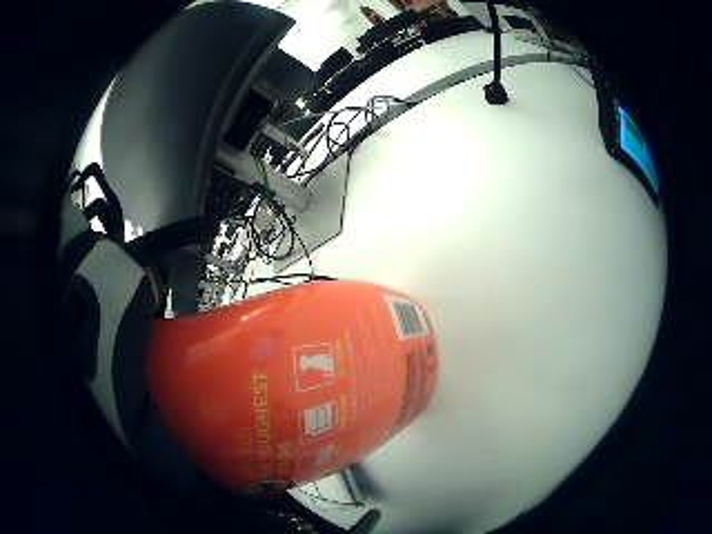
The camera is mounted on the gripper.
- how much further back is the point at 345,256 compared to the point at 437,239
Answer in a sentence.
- The camera's distance to the point at 345,256 is greater than its distance to the point at 437,239 by 0.082 meters.
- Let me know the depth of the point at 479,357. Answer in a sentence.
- The range from the camera to the point at 479,357 is 0.092 meters.
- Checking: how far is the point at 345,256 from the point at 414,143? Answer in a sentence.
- The real-world distance between the point at 345,256 and the point at 414,143 is approximately 0.207 meters.
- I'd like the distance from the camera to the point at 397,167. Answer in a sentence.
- From the look of it, the point at 397,167 is 0.230 meters from the camera.
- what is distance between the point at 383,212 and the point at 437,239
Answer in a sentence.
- Taking depth into account, the point at 383,212 and the point at 437,239 are 0.088 meters apart.
